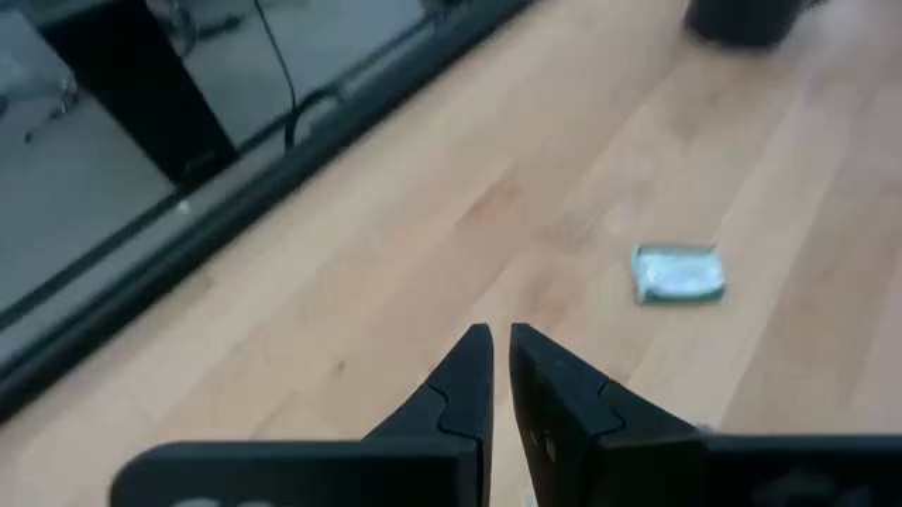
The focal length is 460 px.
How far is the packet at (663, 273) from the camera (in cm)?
27.3
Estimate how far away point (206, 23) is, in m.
2.213
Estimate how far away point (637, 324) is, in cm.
26.2
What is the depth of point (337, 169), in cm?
34.9
